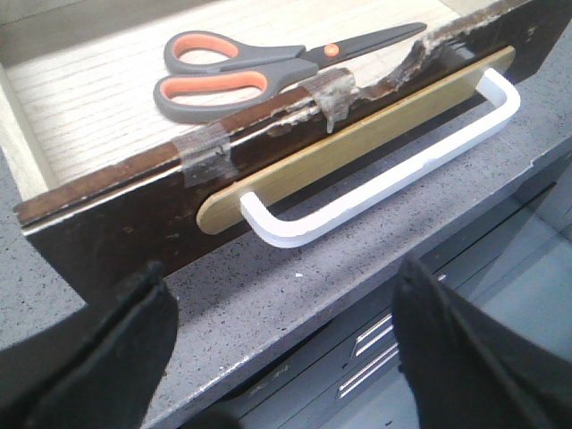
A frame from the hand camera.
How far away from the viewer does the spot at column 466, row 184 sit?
around 37.8 cm
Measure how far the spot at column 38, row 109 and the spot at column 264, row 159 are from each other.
around 16.5 cm
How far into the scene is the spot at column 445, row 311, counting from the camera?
around 8.8 cm
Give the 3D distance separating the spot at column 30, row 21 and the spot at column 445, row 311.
around 33.7 cm
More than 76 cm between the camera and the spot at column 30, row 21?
no
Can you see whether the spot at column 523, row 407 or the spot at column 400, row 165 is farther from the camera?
the spot at column 400, row 165
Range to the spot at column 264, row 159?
around 18.1 cm
